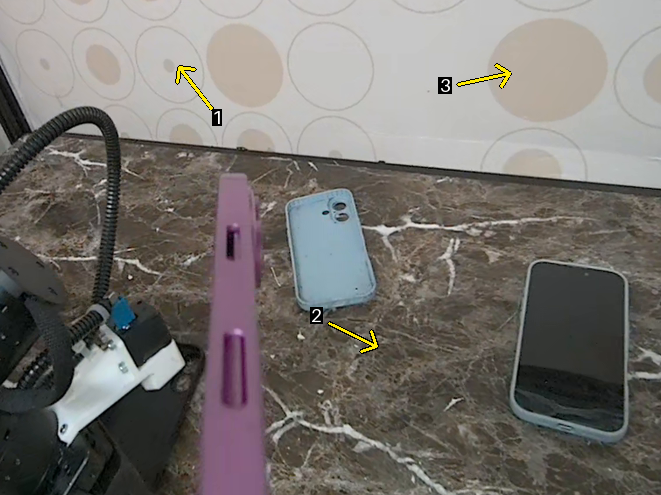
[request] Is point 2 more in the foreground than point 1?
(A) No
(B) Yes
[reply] (B) Yes
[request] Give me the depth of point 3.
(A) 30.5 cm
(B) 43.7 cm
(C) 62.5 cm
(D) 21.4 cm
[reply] (C) 62.5 cm
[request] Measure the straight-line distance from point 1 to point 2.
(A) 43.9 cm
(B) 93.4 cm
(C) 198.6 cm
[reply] (A) 43.9 cm
